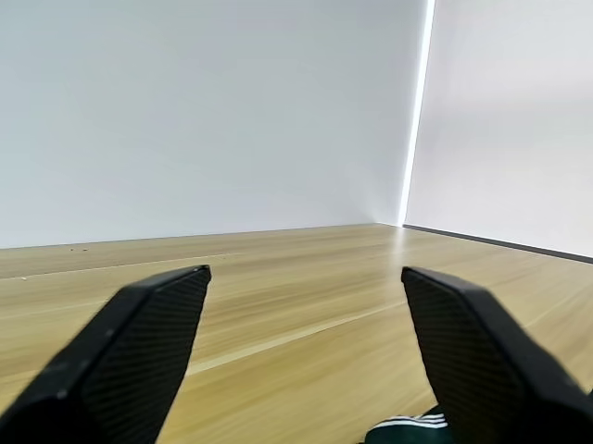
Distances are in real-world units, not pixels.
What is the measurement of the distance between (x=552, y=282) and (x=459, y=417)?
0.593 m

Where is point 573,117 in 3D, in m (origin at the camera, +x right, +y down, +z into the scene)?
(0.594, -0.270, 0.598)

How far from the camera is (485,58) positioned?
2.286ft

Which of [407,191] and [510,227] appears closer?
[510,227]

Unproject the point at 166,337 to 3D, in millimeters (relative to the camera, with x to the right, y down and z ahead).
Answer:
(-33, 24, 71)

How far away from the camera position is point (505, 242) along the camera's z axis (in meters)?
0.729

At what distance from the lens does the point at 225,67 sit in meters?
0.579

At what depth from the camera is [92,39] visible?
470mm

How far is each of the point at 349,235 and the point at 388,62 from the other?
478mm

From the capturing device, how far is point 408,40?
76.4cm

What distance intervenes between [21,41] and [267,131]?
43.6 centimetres

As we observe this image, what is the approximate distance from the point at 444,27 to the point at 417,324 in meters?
0.964

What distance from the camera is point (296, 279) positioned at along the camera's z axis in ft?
1.481

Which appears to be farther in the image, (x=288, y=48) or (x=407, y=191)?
(x=407, y=191)

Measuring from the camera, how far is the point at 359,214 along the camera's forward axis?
0.861 metres

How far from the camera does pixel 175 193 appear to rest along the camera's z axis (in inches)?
24.01

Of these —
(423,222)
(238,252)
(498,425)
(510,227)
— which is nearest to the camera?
(498,425)

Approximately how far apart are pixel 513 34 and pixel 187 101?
759 mm

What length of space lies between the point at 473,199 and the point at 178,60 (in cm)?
77.9

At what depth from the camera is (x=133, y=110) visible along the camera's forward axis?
52.9 cm

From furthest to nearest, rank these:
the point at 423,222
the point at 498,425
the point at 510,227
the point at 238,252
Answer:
1. the point at 423,222
2. the point at 510,227
3. the point at 238,252
4. the point at 498,425

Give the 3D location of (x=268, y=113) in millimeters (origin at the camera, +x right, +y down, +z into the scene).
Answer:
(-70, -297, 648)

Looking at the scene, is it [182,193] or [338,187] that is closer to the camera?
[182,193]
